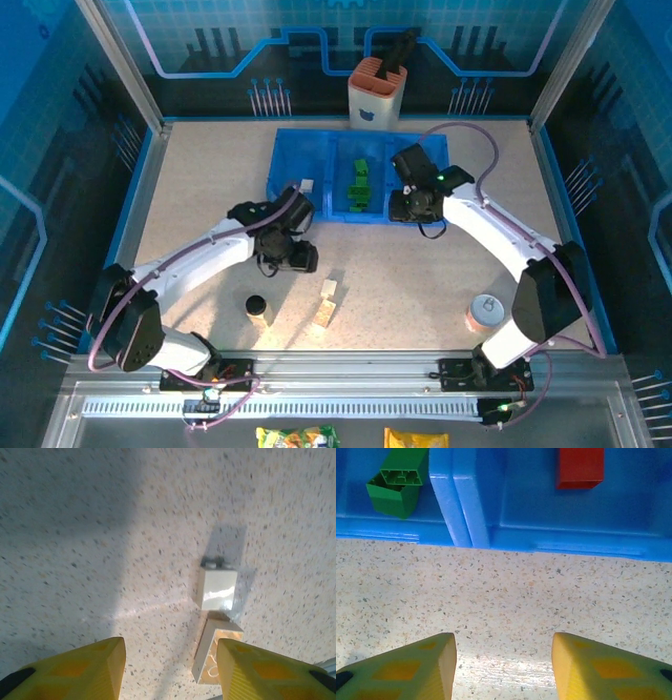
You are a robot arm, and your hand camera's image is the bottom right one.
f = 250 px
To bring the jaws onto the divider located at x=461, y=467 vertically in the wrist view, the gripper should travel 5.7 cm up.
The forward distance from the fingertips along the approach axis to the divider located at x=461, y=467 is 5.1 cm.
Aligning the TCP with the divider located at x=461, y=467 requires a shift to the left.
